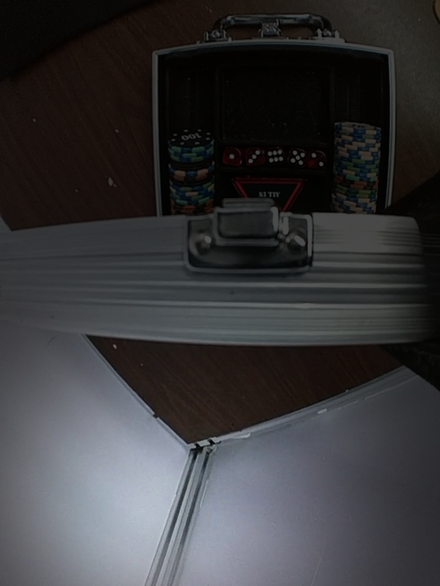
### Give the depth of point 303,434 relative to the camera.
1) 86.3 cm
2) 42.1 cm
2

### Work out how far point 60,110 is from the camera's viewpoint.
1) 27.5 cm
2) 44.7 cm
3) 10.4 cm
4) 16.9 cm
1

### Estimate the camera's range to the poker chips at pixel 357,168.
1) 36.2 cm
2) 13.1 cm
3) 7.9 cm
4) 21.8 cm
4

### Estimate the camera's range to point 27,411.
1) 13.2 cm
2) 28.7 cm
2

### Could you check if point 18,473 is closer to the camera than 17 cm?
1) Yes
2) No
2

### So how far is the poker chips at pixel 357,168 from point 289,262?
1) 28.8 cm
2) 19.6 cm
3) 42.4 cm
2

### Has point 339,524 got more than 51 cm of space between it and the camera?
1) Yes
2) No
2

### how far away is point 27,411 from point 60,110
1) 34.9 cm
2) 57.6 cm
1

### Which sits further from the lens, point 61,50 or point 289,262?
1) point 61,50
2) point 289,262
1

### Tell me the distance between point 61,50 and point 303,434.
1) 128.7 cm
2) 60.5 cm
2

